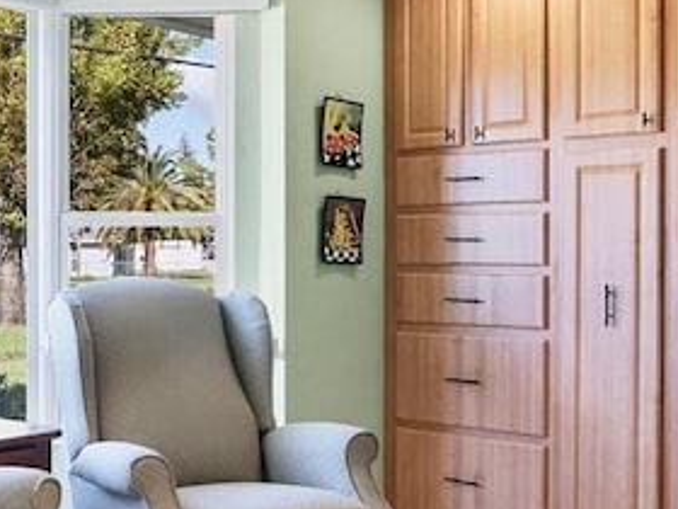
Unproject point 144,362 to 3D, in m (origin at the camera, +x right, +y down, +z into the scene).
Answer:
(-0.58, 0.32, 3.16)

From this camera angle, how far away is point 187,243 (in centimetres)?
402

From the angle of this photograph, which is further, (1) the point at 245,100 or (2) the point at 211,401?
(1) the point at 245,100

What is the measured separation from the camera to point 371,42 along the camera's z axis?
4.35 m

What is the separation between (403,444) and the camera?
170 inches

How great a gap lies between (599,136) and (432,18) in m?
0.84

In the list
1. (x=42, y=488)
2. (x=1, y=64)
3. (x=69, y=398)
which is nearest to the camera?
(x=42, y=488)

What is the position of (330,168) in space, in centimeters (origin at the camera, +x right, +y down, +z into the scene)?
(-4, -33, 414)

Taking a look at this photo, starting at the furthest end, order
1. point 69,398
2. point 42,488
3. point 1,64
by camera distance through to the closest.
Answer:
point 1,64
point 69,398
point 42,488

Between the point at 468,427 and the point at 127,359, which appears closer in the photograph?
the point at 127,359

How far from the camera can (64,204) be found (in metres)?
3.74

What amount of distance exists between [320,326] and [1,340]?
1190 millimetres

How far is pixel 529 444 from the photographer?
13.2 ft

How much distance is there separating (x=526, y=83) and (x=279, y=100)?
35.2 inches

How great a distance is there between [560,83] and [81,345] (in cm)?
199

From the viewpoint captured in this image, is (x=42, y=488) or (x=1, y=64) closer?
(x=42, y=488)

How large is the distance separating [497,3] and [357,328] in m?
1.33

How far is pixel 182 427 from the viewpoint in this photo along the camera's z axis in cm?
315

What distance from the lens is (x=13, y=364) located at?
3.68 metres

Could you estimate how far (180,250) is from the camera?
401 centimetres

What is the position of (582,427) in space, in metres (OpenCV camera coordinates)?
(0.84, 0.60, 3.90)

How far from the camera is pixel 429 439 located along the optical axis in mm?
4248

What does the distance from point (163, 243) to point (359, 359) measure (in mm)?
906
